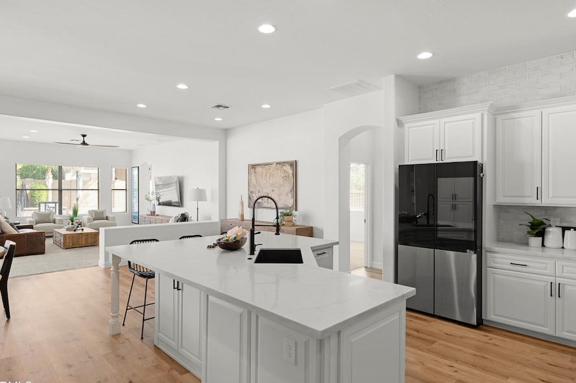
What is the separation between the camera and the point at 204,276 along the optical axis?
218 cm

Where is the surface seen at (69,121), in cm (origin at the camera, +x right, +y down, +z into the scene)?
(-361, -116, 575)

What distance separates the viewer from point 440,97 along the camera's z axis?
4.42 m

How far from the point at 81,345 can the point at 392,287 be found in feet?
9.29

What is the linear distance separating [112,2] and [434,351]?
12.7 ft

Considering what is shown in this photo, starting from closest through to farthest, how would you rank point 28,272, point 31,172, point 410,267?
point 410,267 → point 28,272 → point 31,172

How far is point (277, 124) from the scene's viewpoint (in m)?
6.82

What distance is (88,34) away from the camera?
3.10 meters

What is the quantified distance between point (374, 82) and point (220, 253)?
296cm

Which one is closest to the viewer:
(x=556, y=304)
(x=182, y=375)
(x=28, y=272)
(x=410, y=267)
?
(x=182, y=375)

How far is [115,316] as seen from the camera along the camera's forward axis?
11.1 feet

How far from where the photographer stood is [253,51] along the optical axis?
3490 mm

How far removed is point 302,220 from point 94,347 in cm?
386

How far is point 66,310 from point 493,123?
5.25m

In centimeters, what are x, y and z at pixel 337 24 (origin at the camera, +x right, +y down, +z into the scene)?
(42, -141, 290)

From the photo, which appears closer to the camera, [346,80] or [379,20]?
[379,20]

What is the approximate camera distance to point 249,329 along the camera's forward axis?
1.87 m

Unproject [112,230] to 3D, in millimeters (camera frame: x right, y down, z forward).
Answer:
(-3145, 694, 6268)

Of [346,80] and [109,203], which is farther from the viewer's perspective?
[109,203]

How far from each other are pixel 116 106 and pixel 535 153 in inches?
235

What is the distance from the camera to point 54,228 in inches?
386

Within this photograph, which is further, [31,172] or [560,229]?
[31,172]

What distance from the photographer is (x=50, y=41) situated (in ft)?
10.7
